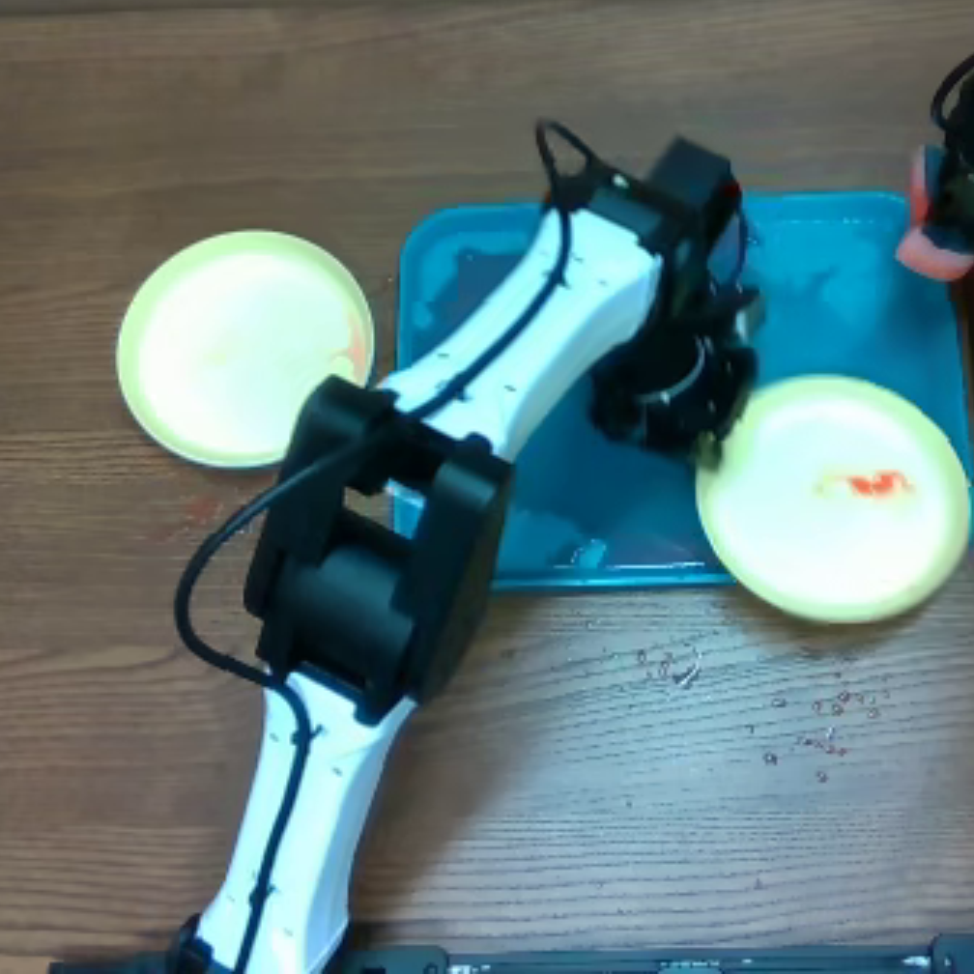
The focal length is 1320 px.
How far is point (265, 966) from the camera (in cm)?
65.9
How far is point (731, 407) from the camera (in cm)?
81.2
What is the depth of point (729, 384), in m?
0.823
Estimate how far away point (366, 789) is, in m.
0.644
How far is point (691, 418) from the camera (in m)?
0.818
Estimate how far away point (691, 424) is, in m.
0.815
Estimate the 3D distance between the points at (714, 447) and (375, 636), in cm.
39.2
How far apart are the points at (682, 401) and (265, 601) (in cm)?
32.4
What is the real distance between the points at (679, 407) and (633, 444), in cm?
5.0
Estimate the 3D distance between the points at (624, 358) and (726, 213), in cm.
10.9
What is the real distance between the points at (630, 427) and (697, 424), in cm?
4.6
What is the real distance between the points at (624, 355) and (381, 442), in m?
0.238
